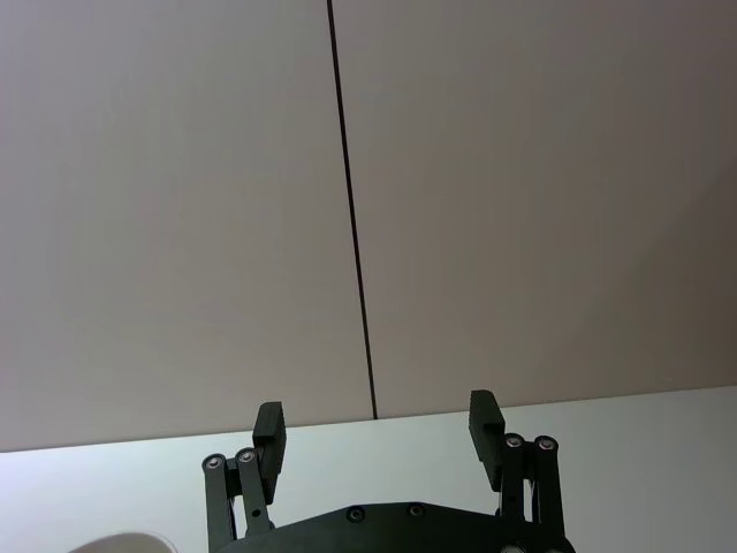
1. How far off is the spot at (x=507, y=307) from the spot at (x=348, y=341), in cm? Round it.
17 cm.
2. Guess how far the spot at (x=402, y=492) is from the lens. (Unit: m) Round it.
0.42 m.
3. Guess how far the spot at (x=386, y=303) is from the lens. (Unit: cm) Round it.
47 cm.
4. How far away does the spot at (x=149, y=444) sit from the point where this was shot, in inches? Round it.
20 in.
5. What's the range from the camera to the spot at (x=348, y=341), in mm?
482 mm.
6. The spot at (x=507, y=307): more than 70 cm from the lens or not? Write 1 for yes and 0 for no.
0
